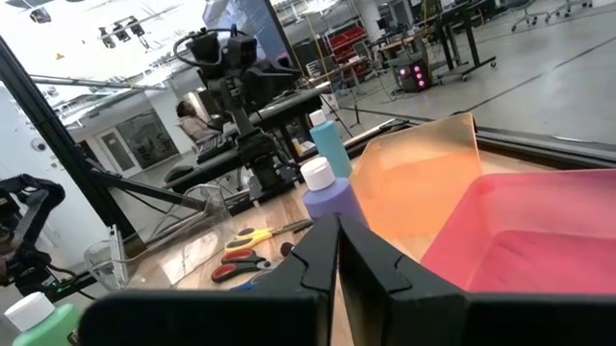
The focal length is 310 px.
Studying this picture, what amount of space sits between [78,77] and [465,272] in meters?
4.907

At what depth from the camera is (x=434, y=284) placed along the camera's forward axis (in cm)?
6.0

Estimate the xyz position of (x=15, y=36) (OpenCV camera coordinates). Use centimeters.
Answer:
(-323.4, -154.1, 344.4)

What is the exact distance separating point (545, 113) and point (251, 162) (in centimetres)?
274.5

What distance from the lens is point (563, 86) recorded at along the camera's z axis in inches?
111.98

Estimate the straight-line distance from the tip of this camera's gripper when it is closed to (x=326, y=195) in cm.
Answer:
17.6

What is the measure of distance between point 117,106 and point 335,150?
4.671 meters

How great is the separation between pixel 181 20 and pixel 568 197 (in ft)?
16.777

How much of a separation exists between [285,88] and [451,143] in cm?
31.7

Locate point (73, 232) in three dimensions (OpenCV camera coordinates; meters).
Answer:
(-2.403, 0.585, 3.176)

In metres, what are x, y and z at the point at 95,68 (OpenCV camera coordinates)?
(-2.765, -1.387, 4.036)

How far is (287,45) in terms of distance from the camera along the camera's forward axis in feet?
3.505

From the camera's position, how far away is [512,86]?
331.7cm

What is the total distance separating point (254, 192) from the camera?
782 mm

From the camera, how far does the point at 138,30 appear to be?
13.741 ft

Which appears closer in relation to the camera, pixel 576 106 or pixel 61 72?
pixel 576 106

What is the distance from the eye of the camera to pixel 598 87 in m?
2.550

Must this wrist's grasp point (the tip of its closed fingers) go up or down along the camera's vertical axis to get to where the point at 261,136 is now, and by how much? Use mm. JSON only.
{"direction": "up", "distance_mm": 107}

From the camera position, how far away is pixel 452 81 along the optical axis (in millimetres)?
4478

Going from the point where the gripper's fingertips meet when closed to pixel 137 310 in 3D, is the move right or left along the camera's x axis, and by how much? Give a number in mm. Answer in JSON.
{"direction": "left", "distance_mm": 30}

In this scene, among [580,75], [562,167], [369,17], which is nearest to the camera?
[562,167]

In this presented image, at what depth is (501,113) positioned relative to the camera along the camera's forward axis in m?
2.866

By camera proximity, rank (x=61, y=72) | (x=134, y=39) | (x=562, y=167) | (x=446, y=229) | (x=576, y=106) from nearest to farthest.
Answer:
(x=446, y=229) → (x=562, y=167) → (x=576, y=106) → (x=61, y=72) → (x=134, y=39)

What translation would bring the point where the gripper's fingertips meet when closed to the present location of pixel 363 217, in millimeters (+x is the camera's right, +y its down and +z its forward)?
(43, 23, 195)

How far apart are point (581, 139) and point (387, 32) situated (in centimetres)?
341.9

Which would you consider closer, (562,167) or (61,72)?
(562,167)
